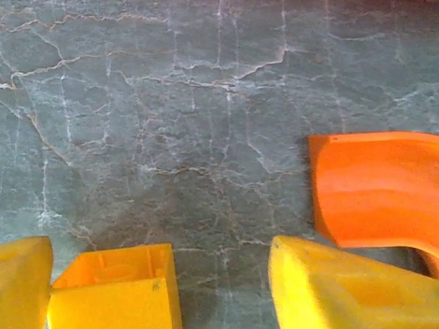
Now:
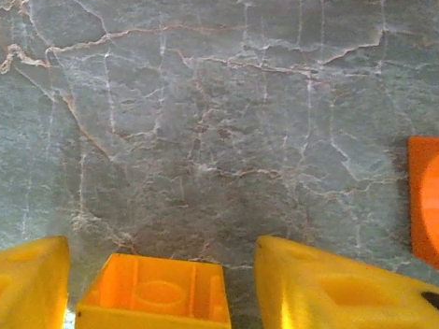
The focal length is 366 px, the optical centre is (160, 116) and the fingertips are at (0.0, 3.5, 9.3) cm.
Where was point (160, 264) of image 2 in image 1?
[119, 253]
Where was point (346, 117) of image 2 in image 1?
[258, 121]
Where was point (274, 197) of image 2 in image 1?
[203, 190]
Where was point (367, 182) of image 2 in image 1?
[278, 174]
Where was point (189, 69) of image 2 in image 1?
[130, 87]
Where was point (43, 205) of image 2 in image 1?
[12, 206]
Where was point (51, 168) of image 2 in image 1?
[19, 174]
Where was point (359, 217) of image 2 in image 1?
[272, 203]
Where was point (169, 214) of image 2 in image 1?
[118, 208]
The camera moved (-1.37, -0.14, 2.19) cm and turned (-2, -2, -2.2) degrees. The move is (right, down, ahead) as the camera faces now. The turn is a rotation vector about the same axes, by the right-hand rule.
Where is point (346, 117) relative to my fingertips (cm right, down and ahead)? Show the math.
Match in image 1: (258, 121)
Lens distortion: small
With the camera's turn undone = (258, 121) rotated by (2, 2, 2.2) degrees = (272, 112)
Disparity in x = 272 - 346 = -74 px
Pixels from centre = 272 - 160 = 112 px
Depth = (focal length × move right - pixels from centre × move ahead) / disparity = (366 × (-1.37) - 112 × 2.19) / (-74) = (-501.42 - 245.28) / (-74) = -746.7 / (-74) = 10.1 cm
Right of the camera = (x - centre x) × depth / focal length = (346 - 160) × 10.1 / 366 = 5.1 cm
Down from the camera = (y - centre y) × depth / focal length = (117 - 116) × 10.1 / 366 = 0.0 cm
Offset = (right, down, depth) - fingertips = (5.1, 0.0, 10.1) - (0.0, 3.5, 9.3) = (5.1, -3.5, 0.8) cm
Between the fingers? no
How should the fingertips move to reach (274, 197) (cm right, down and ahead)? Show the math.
Match in image 1: (203, 190)
Lens distortion: small
With the camera's turn undone = (203, 190) rotated by (2, 2, 2.2) degrees = (213, 179)
Disparity in x = 213 - 274 = -61 px
Pixels from centre = 213 - 160 = 53 px
Depth = (focal length × move right - pixels from centre × move ahead) / disparity = (366 × (-1.37) - 53 × 2.19) / (-61) = (-501.42 - 116.07) / (-61) = -617.49 / (-61) = 10.1 cm
Right of the camera = (x - centre x) × depth / focal length = (274 - 160) × 10.1 / 366 = 3.1 cm
Down from the camera = (y - centre y) × depth / focal length = (197 - 116) × 10.1 / 366 = 2.2 cm
Offset = (right, down, depth) - fingertips = (3.1, 2.2, 10.1) - (0.0, 3.5, 9.3) = (3.1, -1.3, 0.8) cm
Between the fingers? maybe
